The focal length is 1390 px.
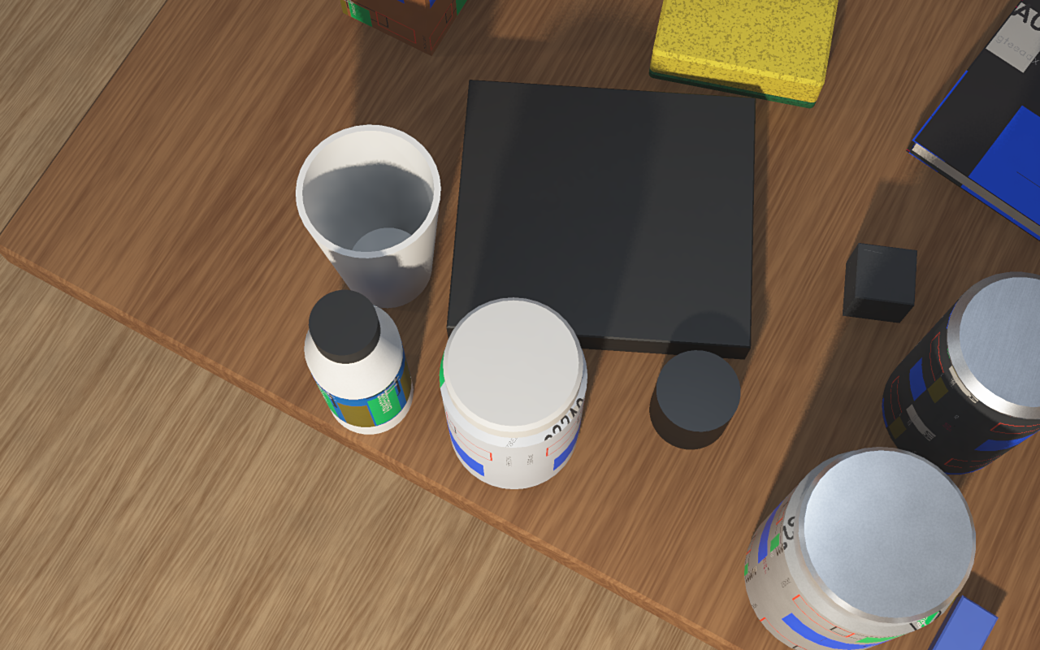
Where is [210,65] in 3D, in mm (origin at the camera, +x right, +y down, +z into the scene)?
(-171, -144, 770)

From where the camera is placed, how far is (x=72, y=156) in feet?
2.471

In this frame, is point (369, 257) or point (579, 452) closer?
point (369, 257)

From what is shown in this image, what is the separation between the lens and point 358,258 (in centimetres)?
63.0

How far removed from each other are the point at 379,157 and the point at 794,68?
0.230m

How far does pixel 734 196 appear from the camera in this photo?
72.2 centimetres

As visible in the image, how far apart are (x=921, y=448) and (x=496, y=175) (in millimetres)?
254

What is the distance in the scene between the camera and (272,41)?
77.5cm

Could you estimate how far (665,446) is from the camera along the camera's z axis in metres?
0.703

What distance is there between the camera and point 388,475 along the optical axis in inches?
53.78

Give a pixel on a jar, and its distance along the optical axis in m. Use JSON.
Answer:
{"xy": [513, 392], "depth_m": 0.591}

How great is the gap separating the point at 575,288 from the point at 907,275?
0.167 meters

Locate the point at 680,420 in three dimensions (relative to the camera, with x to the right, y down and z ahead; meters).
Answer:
(0.077, 0.046, 0.668)

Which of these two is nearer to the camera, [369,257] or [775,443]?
[369,257]

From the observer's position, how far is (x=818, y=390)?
0.712 meters

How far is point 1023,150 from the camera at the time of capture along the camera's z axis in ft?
2.422

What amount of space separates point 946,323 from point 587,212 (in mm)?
199

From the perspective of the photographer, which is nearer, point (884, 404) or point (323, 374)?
point (323, 374)
